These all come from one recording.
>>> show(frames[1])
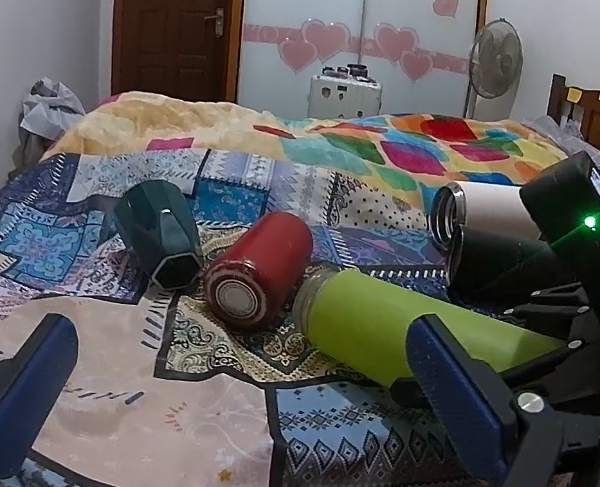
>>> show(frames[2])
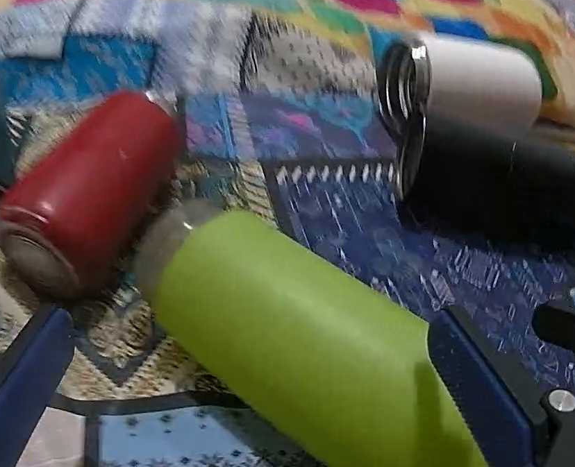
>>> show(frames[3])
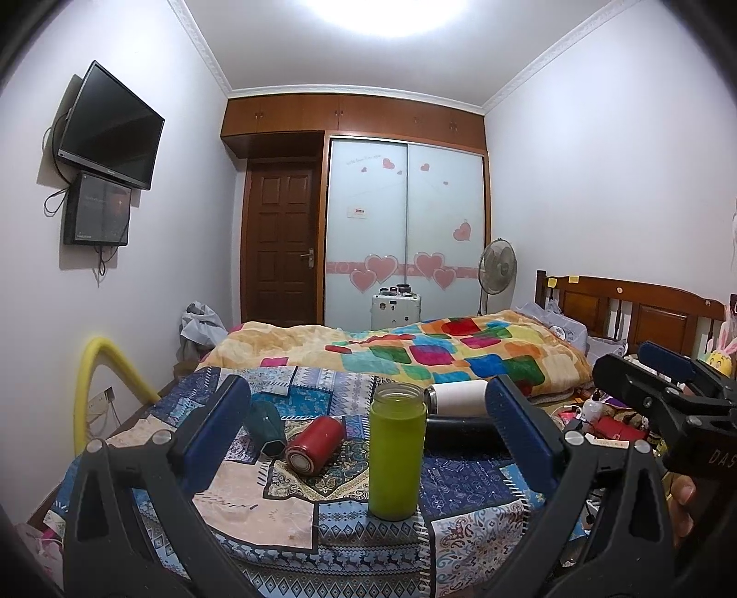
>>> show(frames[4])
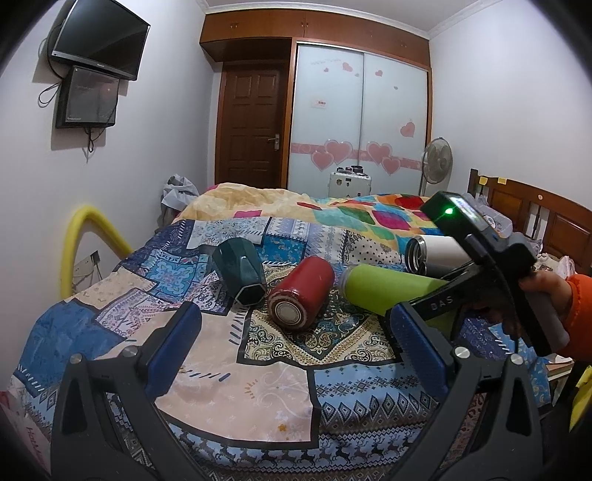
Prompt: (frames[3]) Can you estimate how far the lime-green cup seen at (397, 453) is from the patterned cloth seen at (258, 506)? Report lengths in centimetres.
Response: 20.8cm

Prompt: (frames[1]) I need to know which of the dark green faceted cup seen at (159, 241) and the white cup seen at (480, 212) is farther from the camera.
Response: The white cup

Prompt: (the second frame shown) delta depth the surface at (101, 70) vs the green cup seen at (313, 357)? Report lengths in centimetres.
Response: 31.3cm

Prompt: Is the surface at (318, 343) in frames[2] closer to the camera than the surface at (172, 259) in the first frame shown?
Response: Yes

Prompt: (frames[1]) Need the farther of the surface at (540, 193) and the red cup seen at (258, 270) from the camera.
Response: The red cup seen at (258, 270)

